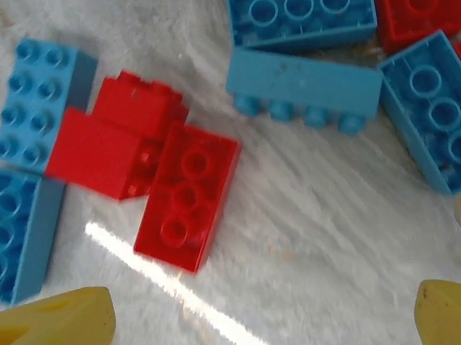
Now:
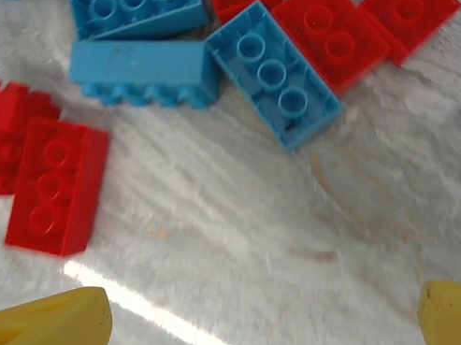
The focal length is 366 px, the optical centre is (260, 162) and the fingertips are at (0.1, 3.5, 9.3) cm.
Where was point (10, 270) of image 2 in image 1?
[121, 271]
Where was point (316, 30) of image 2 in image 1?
out of view
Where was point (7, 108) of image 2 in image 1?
[154, 112]
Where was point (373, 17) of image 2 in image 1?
out of view
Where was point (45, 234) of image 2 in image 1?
[177, 246]
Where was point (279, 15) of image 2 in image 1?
out of view
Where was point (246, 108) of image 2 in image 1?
[394, 139]
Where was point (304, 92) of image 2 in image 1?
out of view
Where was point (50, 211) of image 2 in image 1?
[183, 223]
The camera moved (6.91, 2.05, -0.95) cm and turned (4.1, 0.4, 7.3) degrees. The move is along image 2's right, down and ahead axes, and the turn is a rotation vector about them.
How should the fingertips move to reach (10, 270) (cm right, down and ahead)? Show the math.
Same point in image 1: (121, 271)
Lens distortion: small
With the camera's turn undone = (121, 271) rotated by (-4.1, -0.4, -7.3) degrees = (132, 318)
Disparity in x = 132 - 10 = 122 px
Pixels from centre = 132 - 260 = -128 px
Depth = (focal length × move right - pixels from centre × move ahead) / disparity = (366 × 6.91 - (-128) × (-0.95)) / 122 = (2529.06 - 121.6) / 122 = 2407.46 / 122 = 19.7 cm
Right of the camera ≈ -13.6 cm
Down from the camera ≈ 5.9 cm
From the fingertips = (right, down, depth) - fingertips = (-13.6, 5.9, 19.7) - (0.1, 3.5, 9.3) = (-13.7, 2.4, 10.4) cm
Is that point where the fingertips would close? no
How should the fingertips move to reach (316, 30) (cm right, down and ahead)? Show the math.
Same point in image 1: out of view, so can't triangulate
Depth ≈ 16.5 cm
Right of the camera = (x - centre x) × depth / focal length = (316 - 260) × 16.5 / 366 = 2.5 cm
Down from the camera = (y - centre y) × depth / focal length = (30 - 162) × 16.5 / 366 = -6.0 cm
From the fingertips = (right, down, depth) - fingertips = (2.5, -6.0, 16.5) - (0.1, 3.5, 9.3) = (2.4, -9.5, 7.2) cm
Is that point where the fingertips would close? no
